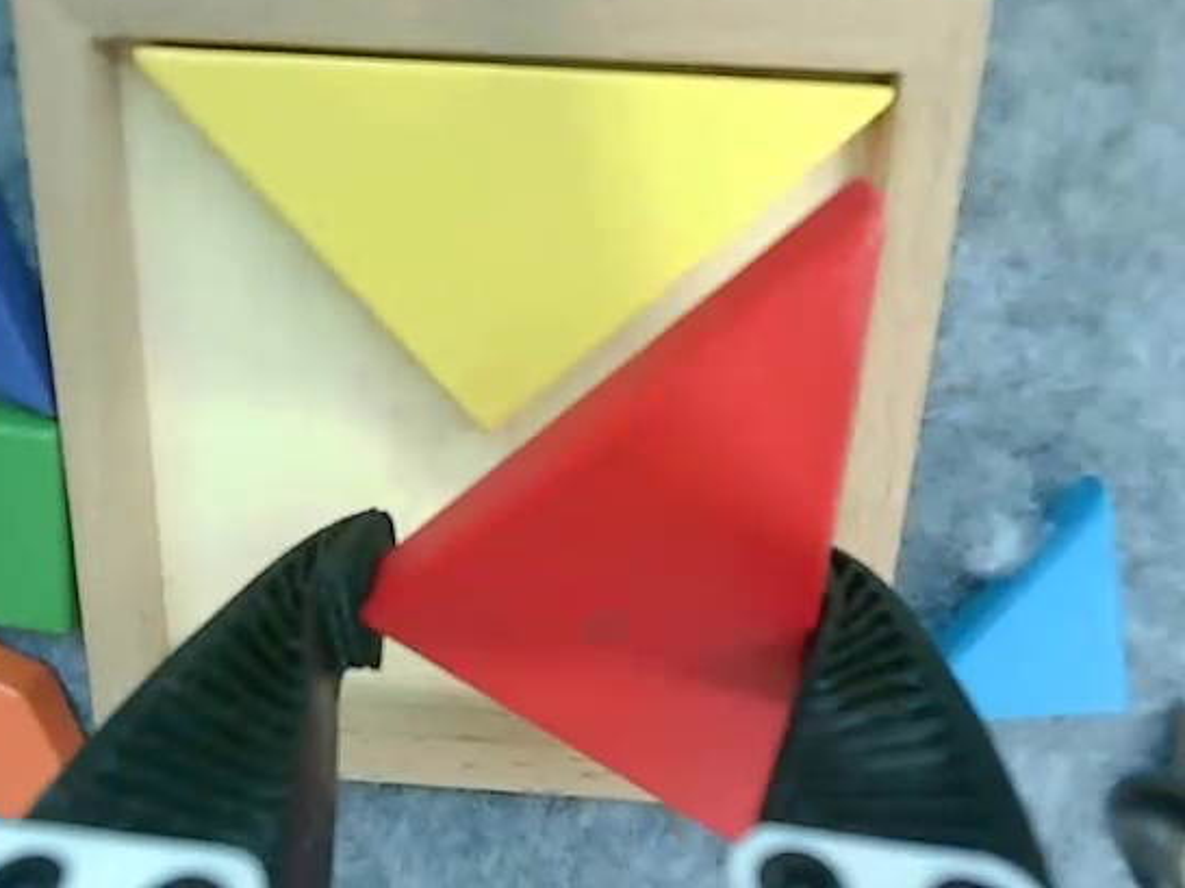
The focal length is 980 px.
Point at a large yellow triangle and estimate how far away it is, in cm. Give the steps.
Pixel: (493, 205)
Edge pixels: (496, 425), (513, 67)
Apparent span = √((513 − 496)² + (425 − 67)²) = 358 px
Physical span ≈ 4.9 cm
Distance = focal length × physical span / apparent span = 980 × 4.9 / 358 = 13.4 cm
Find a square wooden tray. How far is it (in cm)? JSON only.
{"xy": [66, 278], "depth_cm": 13.9}
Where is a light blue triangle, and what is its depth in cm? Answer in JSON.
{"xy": [1045, 604], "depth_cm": 14.1}
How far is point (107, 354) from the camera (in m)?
0.143
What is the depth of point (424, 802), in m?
0.169
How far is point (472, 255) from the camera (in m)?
0.133
